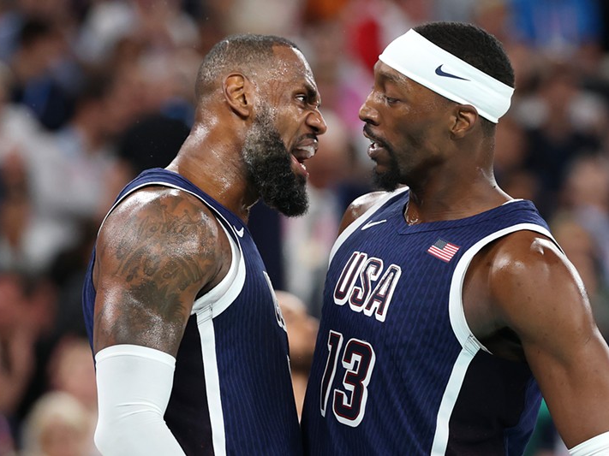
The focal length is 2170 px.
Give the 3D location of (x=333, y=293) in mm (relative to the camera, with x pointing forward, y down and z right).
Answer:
(7769, 236, 104)

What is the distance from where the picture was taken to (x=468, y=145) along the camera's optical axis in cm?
755

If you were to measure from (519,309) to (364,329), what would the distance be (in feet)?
2.92

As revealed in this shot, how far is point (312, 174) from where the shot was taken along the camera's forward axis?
1577 centimetres

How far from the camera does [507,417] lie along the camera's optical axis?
7193 millimetres

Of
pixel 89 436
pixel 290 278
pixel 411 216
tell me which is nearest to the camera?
pixel 411 216

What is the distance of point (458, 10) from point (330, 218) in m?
7.59

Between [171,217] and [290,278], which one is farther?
[290,278]

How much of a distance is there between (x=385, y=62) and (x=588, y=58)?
15519mm

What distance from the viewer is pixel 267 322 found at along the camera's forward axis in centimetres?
739

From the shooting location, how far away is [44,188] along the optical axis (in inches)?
606

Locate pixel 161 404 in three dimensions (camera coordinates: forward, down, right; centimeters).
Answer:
(653, 53, -43)

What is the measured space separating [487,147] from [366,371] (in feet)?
3.07

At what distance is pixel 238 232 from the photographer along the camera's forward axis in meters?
7.33

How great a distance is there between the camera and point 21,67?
55.4 feet

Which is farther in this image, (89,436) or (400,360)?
(89,436)

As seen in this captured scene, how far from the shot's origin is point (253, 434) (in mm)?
7208

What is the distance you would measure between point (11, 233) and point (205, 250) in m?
8.17

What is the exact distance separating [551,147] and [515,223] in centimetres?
1289

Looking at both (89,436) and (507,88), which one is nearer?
(507,88)

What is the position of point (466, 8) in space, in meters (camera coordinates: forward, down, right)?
(22.76, -2.30, 1.70)

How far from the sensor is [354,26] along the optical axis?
20.4m

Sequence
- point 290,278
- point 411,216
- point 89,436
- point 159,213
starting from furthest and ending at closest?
point 290,278 > point 89,436 > point 411,216 > point 159,213
